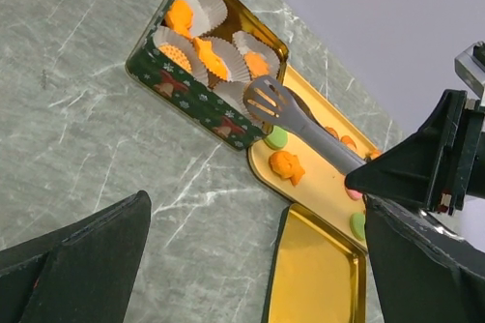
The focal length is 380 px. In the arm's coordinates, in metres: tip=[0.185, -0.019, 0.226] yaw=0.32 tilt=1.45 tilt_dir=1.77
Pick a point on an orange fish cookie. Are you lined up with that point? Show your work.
Orange fish cookie: pixel (284, 162)
Where the gripper would land if lowered straight down: (54, 281)
Gap right in the image ≈ 0.230 m
Gap up in the image ≈ 0.187 m
Image right, in the arm's axes = (cos(yaw), sin(yaw)) = (cos(0.32), sin(0.32)) = (0.949, 0.315)
Image up, in the arm's axes = (-sin(yaw), cos(yaw)) = (-0.315, 0.949)
Move = gap right · image right + gap up · image up = 0.230 · (0.949, 0.315) + 0.187 · (-0.315, 0.949) = (0.159, 0.250) m
Goal = tip + move = (0.185, -0.019) + (0.159, 0.250) = (0.344, 0.231) m
Distance to move = √(0.159² + 0.250²) = 0.296 m
Lined up (within 0.02 m)? 0.296 ≥ 0.02, so no
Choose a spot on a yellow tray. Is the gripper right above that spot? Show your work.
Yellow tray: pixel (314, 308)
Where the gripper would land if lowered straight down: (54, 281)
Gap right in the image ≈ 0.304 m
Gap up in the image ≈ 0.016 m (measured parallel to the ground, though from here the point appears below the landing spot)
Image right, in the arm's axes = (cos(yaw), sin(yaw)) = (cos(0.32), sin(0.32)) = (0.949, 0.315)
Image up, in the arm's axes = (-sin(yaw), cos(yaw)) = (-0.315, 0.949)
Move = gap right · image right + gap up · image up = 0.304 · (0.949, 0.315) + 0.016 · (-0.315, 0.949) = (0.283, 0.111) m
Goal = tip + move = (0.185, -0.019) + (0.283, 0.111) = (0.468, 0.092) m
Distance to move = √(0.283² + 0.111²) = 0.304 m
Lined up (within 0.02 m)? 0.304 ≥ 0.02, so no
